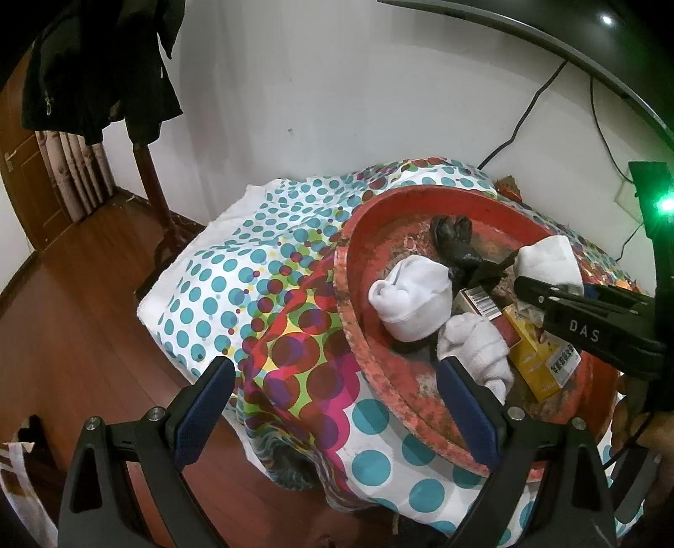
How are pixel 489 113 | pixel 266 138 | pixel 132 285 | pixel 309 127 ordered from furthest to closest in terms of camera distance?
pixel 132 285
pixel 266 138
pixel 309 127
pixel 489 113

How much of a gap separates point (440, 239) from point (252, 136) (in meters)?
0.631

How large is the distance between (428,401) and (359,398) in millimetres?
48

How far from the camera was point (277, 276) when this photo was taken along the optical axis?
1.208 feet

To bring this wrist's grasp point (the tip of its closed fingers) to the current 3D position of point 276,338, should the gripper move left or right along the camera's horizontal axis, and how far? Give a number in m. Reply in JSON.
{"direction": "left", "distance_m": 0.044}

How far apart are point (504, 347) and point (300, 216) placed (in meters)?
0.469

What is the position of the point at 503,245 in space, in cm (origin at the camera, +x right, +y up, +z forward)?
(21.8, 5.2, 28.4)

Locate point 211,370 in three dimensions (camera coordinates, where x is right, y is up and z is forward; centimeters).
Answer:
(-4.8, -3.3, 8.9)

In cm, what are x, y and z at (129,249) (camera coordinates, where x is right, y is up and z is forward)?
(-117.3, 20.8, 112.2)

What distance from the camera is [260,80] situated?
1.572 ft

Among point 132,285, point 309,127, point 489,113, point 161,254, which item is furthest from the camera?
point 132,285

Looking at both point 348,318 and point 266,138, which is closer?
point 348,318

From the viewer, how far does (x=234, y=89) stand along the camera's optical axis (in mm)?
523

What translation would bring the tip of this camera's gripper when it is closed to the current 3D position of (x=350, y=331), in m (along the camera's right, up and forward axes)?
(0.009, 0.009, 0.019)

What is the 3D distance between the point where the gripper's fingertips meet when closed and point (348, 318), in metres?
0.030

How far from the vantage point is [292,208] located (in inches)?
21.82

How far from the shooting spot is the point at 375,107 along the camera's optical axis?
42.5cm

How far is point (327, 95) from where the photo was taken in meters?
0.449

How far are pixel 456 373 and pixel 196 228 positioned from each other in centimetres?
129.5

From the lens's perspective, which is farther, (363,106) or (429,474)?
(363,106)

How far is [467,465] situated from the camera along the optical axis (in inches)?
3.82

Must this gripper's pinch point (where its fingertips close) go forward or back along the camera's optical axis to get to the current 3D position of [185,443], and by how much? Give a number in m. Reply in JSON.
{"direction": "back", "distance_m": 0.072}

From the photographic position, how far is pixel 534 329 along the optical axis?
162 millimetres

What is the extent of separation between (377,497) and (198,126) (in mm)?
1009

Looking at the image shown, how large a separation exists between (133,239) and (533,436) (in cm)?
172.1

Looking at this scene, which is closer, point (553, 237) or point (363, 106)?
point (553, 237)

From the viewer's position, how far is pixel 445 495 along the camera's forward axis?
0.114 m
